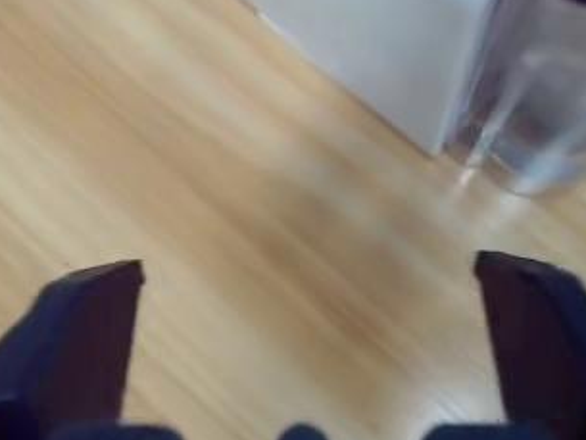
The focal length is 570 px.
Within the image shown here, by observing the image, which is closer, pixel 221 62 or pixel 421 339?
pixel 421 339

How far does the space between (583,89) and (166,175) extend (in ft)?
0.71

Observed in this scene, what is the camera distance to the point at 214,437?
29.4 cm

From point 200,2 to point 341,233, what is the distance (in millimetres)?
155

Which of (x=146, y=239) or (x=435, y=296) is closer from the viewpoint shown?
(x=435, y=296)

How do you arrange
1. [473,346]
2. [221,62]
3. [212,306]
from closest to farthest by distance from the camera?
[473,346], [212,306], [221,62]

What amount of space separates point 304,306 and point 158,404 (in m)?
0.10

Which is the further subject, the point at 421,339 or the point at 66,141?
the point at 66,141

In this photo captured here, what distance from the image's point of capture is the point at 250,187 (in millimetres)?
317

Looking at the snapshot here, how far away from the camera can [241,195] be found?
1.039 ft

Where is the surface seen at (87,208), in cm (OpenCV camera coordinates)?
(-11.7, -0.6, 32.9)

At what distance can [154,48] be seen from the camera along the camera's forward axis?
340 millimetres

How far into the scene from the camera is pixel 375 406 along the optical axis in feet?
0.93

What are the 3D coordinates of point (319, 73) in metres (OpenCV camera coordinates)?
(0.015, -0.079, 0.323)

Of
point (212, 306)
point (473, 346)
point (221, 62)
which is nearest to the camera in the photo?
point (473, 346)

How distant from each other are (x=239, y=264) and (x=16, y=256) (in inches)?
5.17

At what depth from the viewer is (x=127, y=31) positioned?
34.5 cm

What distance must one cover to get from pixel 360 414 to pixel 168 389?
4.12 inches

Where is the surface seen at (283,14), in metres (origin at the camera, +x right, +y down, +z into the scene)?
(-0.005, -0.103, 0.304)

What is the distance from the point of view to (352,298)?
0.30 meters

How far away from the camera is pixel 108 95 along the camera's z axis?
0.34 meters

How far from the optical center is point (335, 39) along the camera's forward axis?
0.27 meters

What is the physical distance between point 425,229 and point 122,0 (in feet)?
0.72
